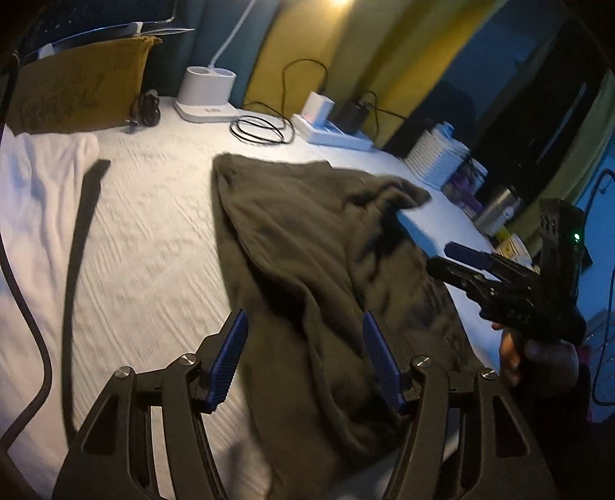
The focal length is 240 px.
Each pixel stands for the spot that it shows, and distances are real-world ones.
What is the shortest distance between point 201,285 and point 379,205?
0.180 meters

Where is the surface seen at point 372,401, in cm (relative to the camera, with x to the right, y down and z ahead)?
(4.6, 10.1, 13.5)

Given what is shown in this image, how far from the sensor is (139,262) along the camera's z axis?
0.481ft

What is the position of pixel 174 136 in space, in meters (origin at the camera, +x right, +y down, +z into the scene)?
(-0.175, -0.157, 0.252)

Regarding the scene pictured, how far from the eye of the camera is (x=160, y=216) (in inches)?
7.01

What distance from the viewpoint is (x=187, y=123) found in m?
0.283

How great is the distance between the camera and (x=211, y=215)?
20.5 cm

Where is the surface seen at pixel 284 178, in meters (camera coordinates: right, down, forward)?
(-0.023, -0.083, 0.250)

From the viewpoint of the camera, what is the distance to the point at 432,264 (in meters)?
0.178

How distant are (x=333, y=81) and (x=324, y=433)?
516mm

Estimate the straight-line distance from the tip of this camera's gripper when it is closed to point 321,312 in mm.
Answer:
32

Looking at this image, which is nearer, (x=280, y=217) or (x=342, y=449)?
(x=342, y=449)

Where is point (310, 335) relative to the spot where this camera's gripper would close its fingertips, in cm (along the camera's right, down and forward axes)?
(0.3, 1.8, 1.6)

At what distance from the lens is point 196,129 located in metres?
0.282

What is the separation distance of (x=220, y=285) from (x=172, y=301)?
0.129ft

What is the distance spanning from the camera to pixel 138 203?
6.83 inches

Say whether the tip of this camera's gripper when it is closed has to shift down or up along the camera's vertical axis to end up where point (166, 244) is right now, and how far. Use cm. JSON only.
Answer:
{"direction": "up", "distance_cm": 4.2}

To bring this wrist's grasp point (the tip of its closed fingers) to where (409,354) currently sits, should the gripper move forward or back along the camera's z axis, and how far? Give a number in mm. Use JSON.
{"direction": "back", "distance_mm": 53}

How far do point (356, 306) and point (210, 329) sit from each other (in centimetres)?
10.9

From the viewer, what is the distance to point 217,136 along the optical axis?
0.953ft

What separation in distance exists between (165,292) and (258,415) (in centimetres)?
10.4

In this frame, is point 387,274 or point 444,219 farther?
point 444,219

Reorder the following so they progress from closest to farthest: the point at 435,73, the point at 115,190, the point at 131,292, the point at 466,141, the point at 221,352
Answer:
the point at 221,352 < the point at 131,292 < the point at 115,190 < the point at 435,73 < the point at 466,141

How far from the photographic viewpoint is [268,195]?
8.47 inches

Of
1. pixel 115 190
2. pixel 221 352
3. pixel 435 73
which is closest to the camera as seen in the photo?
pixel 221 352

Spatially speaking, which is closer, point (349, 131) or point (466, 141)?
point (349, 131)
